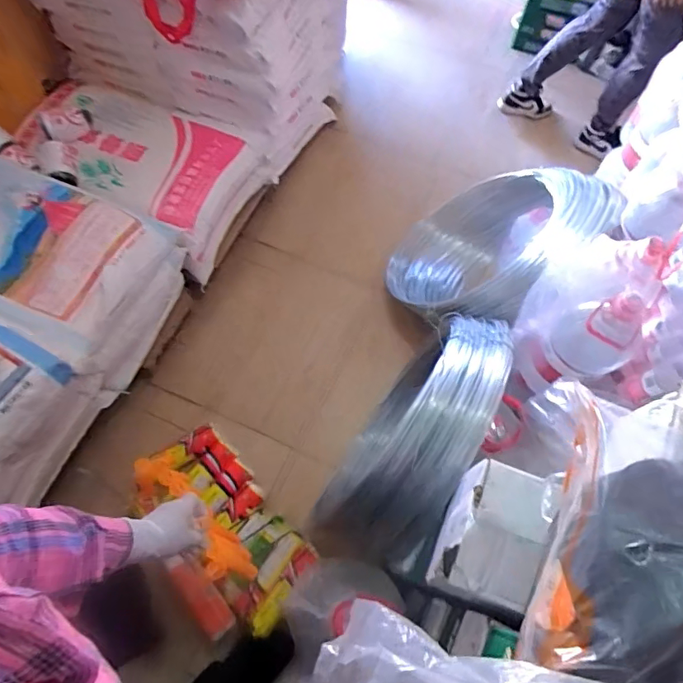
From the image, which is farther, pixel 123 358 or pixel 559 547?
pixel 123 358

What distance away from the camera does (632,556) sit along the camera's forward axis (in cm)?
38.5

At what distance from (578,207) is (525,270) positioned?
0.21m

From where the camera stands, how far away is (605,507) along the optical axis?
16.36 inches

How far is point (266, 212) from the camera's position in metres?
1.76

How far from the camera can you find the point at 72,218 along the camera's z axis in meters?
1.23

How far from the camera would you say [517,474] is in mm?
698

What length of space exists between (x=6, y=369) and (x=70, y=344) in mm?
139

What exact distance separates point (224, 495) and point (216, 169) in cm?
93.3

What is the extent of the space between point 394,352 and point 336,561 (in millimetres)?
784

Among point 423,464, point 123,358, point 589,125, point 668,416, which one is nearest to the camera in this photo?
point 668,416

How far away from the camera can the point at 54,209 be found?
4.032 feet

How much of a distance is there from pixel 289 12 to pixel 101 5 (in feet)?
1.83

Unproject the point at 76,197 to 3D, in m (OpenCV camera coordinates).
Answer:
(-0.664, -0.361, 1.256)

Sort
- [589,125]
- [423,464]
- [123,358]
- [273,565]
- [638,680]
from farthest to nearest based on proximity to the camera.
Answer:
1. [589,125]
2. [123,358]
3. [273,565]
4. [423,464]
5. [638,680]

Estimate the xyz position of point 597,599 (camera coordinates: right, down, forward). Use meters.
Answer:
(0.193, 0.194, 0.377)

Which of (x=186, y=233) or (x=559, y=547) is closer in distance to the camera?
(x=559, y=547)

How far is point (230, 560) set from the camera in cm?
100.9

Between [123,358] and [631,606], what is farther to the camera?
[123,358]

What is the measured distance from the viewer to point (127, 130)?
1542 millimetres

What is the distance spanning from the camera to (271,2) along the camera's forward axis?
4.271 feet

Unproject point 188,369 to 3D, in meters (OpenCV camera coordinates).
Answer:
(-0.466, 0.084, 1.528)

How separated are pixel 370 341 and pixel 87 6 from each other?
130.7 cm
